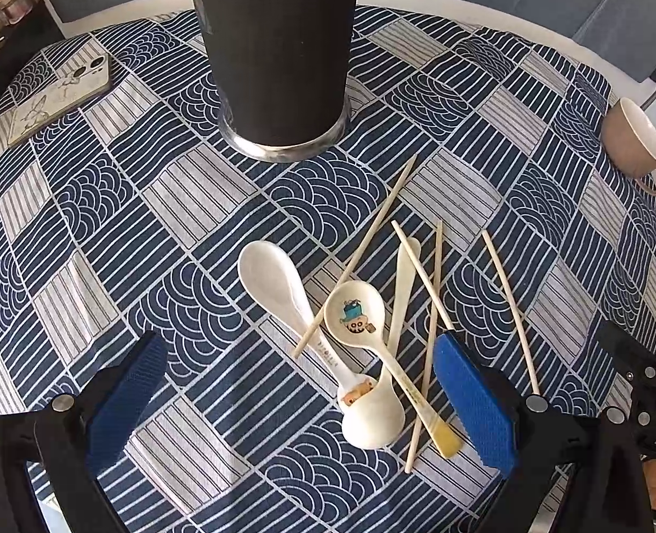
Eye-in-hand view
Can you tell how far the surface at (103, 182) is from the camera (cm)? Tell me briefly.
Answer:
Looking through the camera, the surface at (103, 182) is about 24.2 cm away.
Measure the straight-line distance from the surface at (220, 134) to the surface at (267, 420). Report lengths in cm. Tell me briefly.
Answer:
Going straight from the surface at (220, 134) to the surface at (267, 420) covers 23.6 cm.
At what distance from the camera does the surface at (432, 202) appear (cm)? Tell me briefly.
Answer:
In this image, the depth of the surface at (432, 202) is roughly 25.8 cm.
